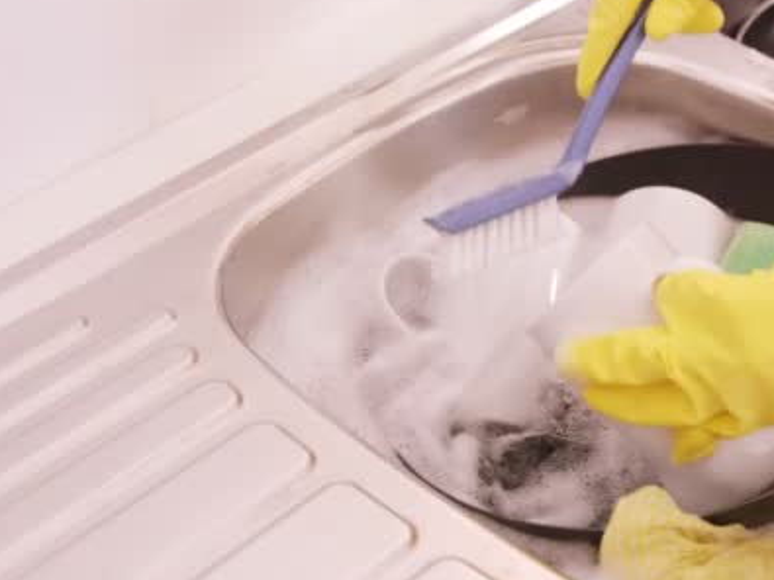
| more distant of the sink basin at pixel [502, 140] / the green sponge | sink basin |
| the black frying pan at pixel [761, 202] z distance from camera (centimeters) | 99 |
